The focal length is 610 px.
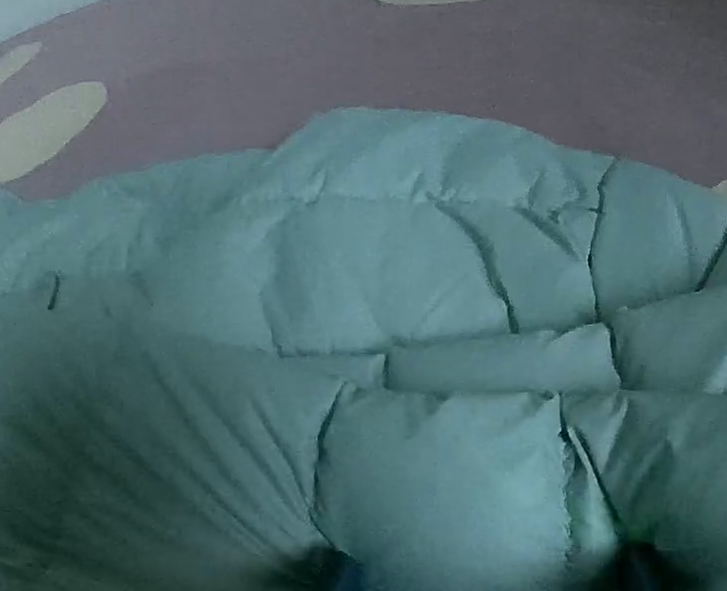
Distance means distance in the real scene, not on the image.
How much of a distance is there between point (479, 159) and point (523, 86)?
0.332ft

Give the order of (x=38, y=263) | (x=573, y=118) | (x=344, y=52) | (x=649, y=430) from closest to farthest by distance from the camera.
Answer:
(x=649, y=430) < (x=38, y=263) < (x=573, y=118) < (x=344, y=52)

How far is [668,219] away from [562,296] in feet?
0.120

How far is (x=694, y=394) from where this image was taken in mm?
93

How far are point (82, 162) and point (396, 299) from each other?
202 mm

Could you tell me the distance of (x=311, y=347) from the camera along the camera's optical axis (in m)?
0.128

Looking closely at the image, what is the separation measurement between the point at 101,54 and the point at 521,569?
0.423 m

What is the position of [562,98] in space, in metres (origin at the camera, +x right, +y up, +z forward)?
(0.074, 0.081, 0.224)

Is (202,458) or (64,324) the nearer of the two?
(202,458)

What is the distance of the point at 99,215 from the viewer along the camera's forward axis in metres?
0.180

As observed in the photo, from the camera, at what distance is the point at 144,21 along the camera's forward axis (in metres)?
0.411

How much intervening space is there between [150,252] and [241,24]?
0.244 m

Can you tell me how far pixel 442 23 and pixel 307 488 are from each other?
26.4cm

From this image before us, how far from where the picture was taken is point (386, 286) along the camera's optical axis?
133mm

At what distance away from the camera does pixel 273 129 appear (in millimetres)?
238

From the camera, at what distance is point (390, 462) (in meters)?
0.101

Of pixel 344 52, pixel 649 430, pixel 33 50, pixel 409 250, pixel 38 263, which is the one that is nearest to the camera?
pixel 649 430

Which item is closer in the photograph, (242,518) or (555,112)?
(242,518)

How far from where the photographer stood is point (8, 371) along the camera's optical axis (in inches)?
5.52

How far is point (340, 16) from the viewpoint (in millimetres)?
324

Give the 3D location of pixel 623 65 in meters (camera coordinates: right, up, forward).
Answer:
(0.109, 0.108, 0.242)

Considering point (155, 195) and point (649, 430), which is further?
point (155, 195)

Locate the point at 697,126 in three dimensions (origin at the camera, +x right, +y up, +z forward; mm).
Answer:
(122, 71, 202)
